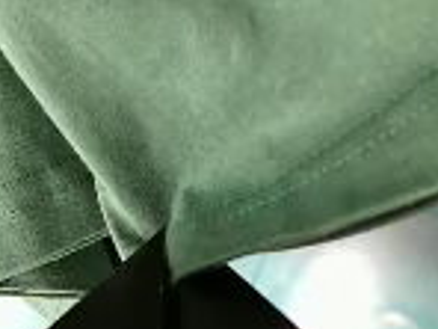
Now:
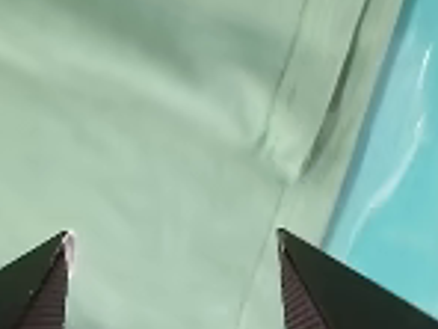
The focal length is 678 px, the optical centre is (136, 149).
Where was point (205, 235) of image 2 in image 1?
out of view
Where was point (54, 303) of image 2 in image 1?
on the gripper
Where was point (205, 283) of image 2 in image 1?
out of view
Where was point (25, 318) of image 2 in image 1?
on the gripper
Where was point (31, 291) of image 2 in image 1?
on the gripper
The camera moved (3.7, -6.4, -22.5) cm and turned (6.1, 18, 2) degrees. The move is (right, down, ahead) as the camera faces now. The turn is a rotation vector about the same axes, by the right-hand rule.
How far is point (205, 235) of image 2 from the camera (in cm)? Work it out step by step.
In image 1: out of view, so can't triangulate
Depth ≈ 31.8 cm
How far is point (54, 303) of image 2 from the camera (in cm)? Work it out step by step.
In image 1: it moves with the camera, so can't triangulate
Depth ≈ 15.0 cm
